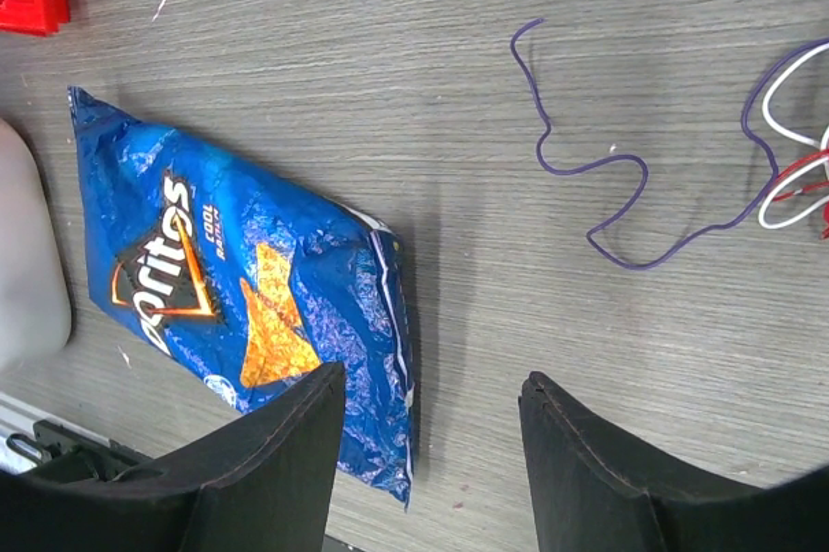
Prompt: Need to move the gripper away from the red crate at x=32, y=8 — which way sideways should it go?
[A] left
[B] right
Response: B

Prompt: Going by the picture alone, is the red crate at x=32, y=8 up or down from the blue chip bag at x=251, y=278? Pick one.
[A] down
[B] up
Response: B

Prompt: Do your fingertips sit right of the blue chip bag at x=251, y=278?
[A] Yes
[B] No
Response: A

